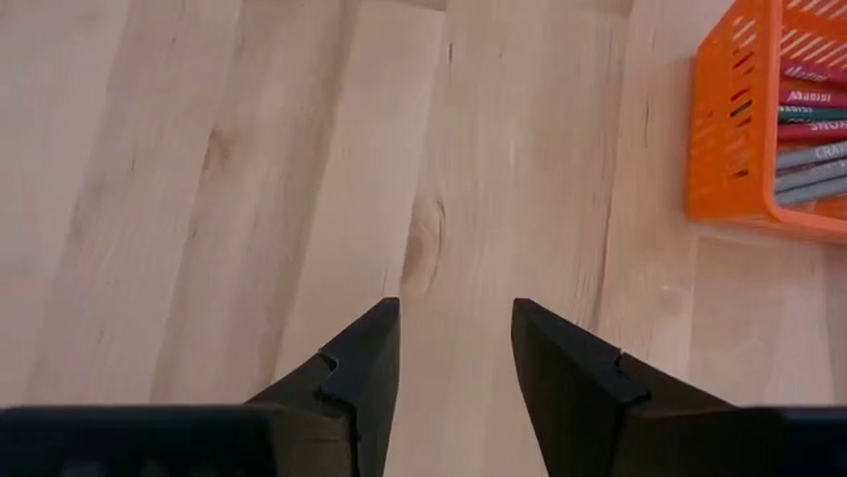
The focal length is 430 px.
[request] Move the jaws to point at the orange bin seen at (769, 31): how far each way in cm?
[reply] Right: 11.8 cm; up: 7.3 cm
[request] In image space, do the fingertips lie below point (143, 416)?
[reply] No
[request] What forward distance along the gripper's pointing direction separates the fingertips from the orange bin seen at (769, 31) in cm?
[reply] 8.0 cm
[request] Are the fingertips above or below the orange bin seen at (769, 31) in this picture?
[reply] Below
